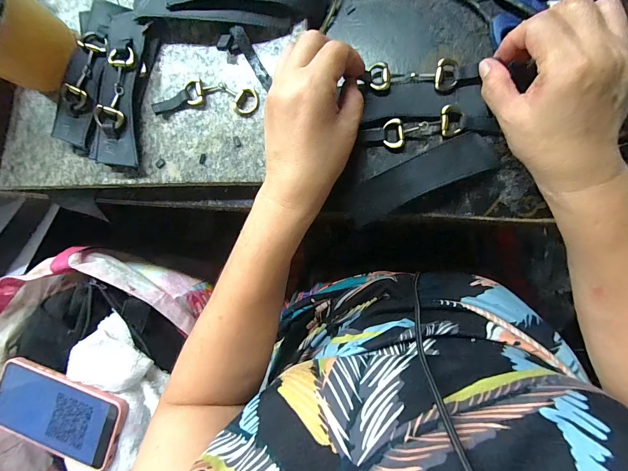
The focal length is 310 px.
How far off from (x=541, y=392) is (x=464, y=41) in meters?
0.274

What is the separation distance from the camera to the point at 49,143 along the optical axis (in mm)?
306

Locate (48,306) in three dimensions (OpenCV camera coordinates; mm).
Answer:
(-318, 86, 369)

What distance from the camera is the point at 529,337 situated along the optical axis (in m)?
0.285

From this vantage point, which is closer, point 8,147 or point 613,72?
point 613,72

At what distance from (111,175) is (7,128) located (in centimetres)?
12.7

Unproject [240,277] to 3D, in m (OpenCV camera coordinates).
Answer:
(-0.059, 0.034, 0.246)

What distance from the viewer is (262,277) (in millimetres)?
240

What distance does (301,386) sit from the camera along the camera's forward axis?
0.212 meters

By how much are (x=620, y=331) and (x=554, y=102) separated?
17.9 centimetres

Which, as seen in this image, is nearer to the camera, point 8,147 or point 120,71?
point 120,71

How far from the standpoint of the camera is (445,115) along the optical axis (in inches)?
10.25

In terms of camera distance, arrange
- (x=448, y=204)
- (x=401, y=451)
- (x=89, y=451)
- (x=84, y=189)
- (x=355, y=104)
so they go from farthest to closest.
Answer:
(x=89, y=451), (x=84, y=189), (x=448, y=204), (x=355, y=104), (x=401, y=451)

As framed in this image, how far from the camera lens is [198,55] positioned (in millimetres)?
285

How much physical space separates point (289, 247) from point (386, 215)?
0.305 feet

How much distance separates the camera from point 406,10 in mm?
276

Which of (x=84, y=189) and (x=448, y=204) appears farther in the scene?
(x=84, y=189)

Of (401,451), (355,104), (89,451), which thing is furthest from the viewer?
(89,451)

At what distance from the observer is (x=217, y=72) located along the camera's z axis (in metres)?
0.284

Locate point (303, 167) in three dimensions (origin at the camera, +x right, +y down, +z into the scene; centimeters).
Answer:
(-0.7, -4.9, 21.8)

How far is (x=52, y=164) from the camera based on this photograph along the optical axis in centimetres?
30.5

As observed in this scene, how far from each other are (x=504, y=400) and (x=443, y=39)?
284 mm

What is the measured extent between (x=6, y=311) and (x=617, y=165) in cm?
65.5
